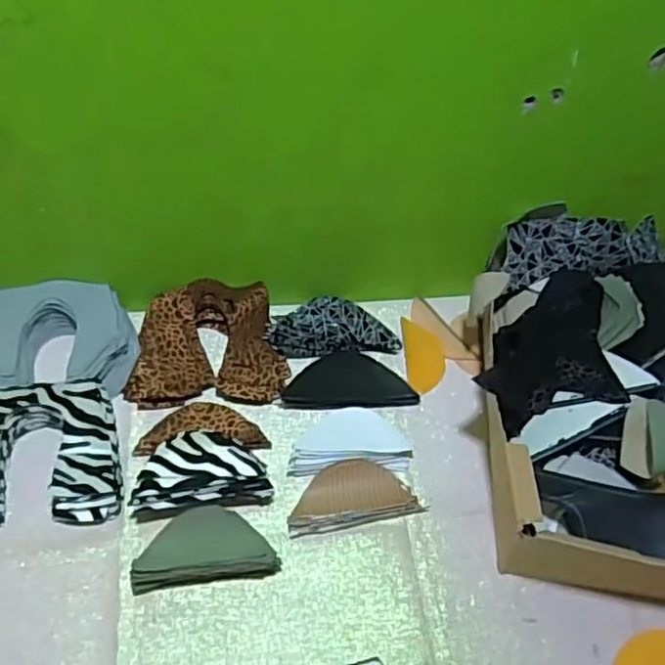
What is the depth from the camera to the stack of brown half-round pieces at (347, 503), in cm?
62.9
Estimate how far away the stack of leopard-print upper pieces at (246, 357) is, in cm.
70.6
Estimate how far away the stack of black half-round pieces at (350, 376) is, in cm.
71.1
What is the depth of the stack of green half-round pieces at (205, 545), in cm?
57.8
